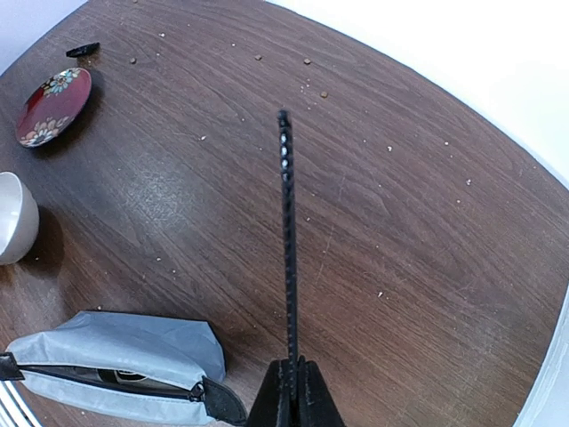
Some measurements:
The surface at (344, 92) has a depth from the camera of 37.8 cm.
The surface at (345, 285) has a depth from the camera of 28.9 cm.
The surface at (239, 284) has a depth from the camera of 28.7 cm.
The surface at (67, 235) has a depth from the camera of 29.8 cm.
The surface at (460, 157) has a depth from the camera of 34.8 cm.
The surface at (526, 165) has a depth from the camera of 35.2 cm.
